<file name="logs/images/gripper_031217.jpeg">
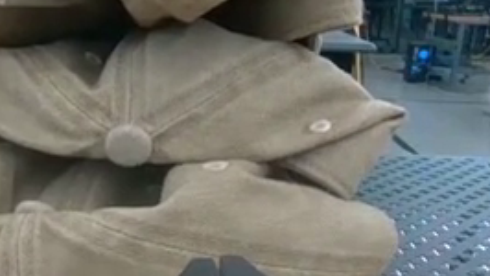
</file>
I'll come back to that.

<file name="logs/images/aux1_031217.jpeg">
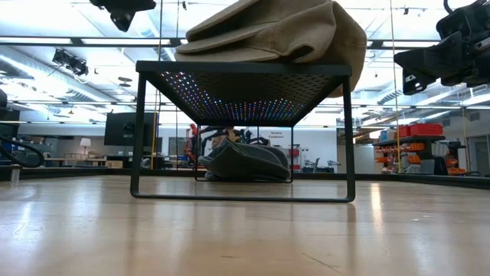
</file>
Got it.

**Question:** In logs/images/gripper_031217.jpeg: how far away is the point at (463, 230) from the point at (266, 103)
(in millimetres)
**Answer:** Approximately 142 mm.

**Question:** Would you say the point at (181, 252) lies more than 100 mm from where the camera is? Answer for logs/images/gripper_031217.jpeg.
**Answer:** Yes.

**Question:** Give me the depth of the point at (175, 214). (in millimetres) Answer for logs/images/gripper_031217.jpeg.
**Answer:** Approximately 182 mm.

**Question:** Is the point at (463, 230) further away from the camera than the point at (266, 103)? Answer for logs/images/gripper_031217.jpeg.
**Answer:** Yes.

